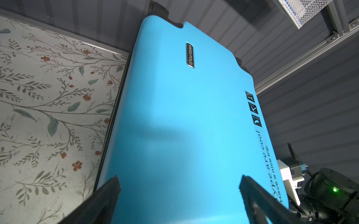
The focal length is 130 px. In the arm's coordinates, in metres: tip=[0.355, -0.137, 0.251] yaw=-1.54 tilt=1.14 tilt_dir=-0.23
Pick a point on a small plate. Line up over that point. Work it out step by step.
Small plate: pixel (190, 55)
Where the gripper would land: (158, 189)
Offset right in the picture ≈ 0.032 m
Offset up in the picture ≈ 0.198 m
Picture right, in the arm's axes = (cos(yaw), sin(yaw)) = (cos(-1.54), sin(-1.54)) = (0.031, -1.000)
Picture up, in the arm's axes = (-sin(yaw), cos(yaw)) = (1.000, 0.031)
Move = offset right × picture right + offset up × picture up = 0.032 × (0.031, -1.000) + 0.198 × (1.000, 0.031) = (0.199, -0.026) m
Target = tip + move = (0.355, -0.137) + (0.199, -0.026) = (0.554, -0.163) m
Distance to move = √(0.199² + (-0.026)²) = 0.201 m
Already lined up (within 0.02 m)? 0.201 ≥ 0.02, so no
